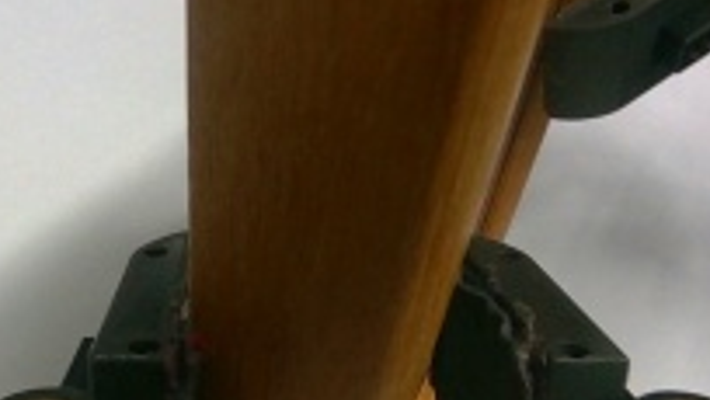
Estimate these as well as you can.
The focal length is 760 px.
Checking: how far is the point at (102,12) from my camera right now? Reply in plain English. The point at (102,12) lies at roughly 30 centimetres from the camera.
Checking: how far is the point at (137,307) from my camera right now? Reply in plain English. The point at (137,307) lies at roughly 8 centimetres from the camera.
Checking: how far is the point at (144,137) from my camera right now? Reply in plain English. The point at (144,137) lies at roughly 25 centimetres from the camera.
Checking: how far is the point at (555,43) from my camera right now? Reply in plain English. The point at (555,43) lies at roughly 14 centimetres from the camera.
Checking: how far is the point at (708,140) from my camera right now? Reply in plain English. The point at (708,140) lies at roughly 37 centimetres from the camera.
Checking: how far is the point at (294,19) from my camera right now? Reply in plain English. The point at (294,19) lies at roughly 5 centimetres from the camera.
